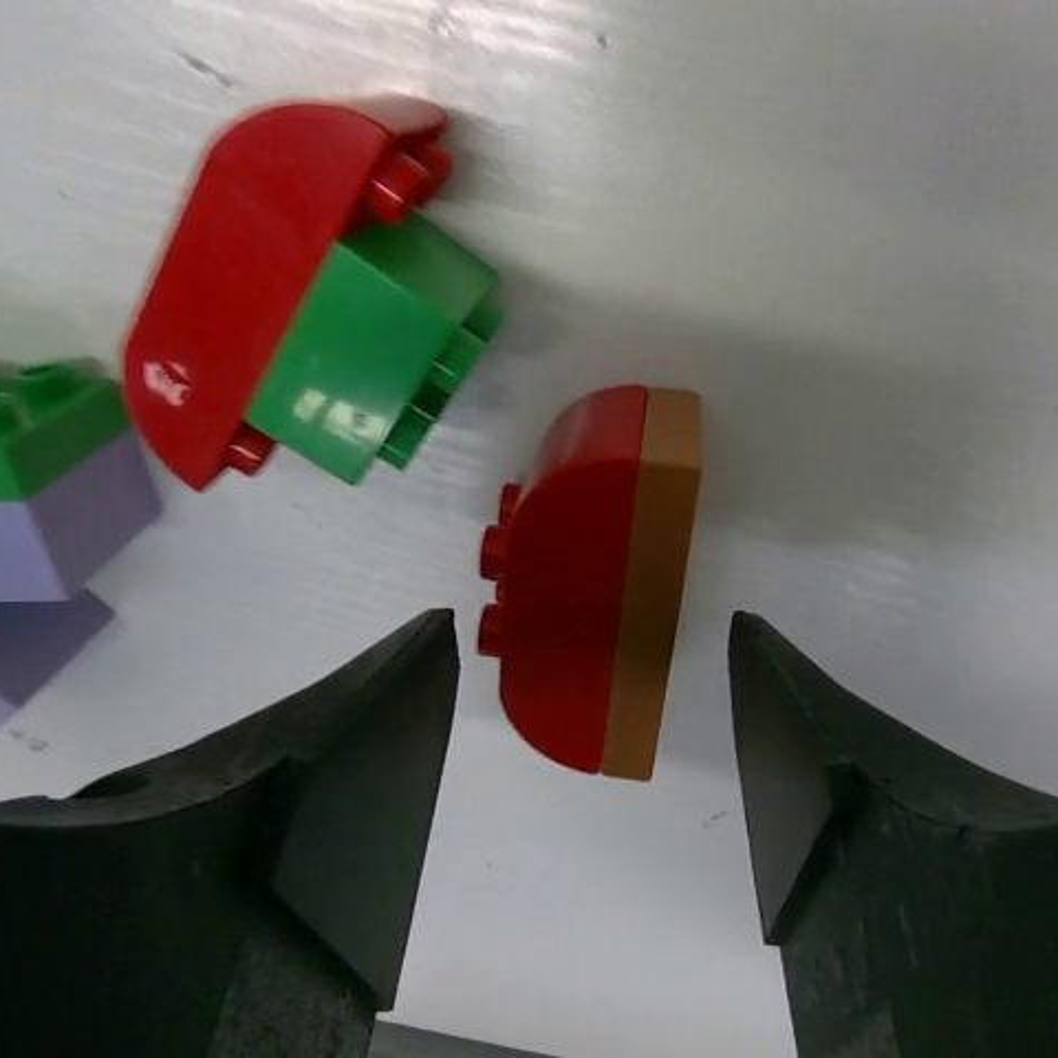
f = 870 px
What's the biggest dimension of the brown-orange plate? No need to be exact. 3 inches
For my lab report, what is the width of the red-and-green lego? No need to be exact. 2 inches
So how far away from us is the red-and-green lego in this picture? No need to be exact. 5 inches
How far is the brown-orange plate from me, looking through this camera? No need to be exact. 5 inches
